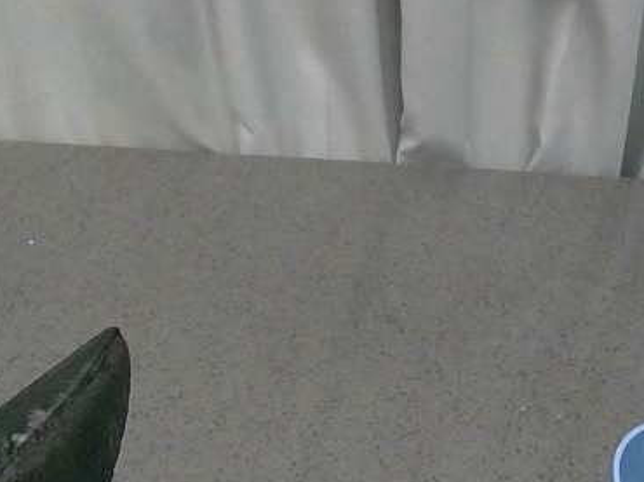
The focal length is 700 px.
Checking: how far is the point at (194,220) from my camera right now?
=> Approximately 24.1 inches.
How far apart are the point at (194,220) and the point at (589,209) in real space, point to point?
=> Approximately 14.5 inches.
Please tell me the depth of the point at (449,84) as seen from the camera.
=> Approximately 25.1 inches.
Please report the distance between the lens and the point at (463,100).
=> Approximately 25.6 inches.
In terms of distance from the camera, by what margin does the point at (211,145) exceed the point at (114,281)?
=> Approximately 6.7 inches.
Tell me the distance from the viewpoint to the point at (100,33).
=> Approximately 25.4 inches.
So how far away from us is the point at (589,209) in this picture?
=> Approximately 25.6 inches.
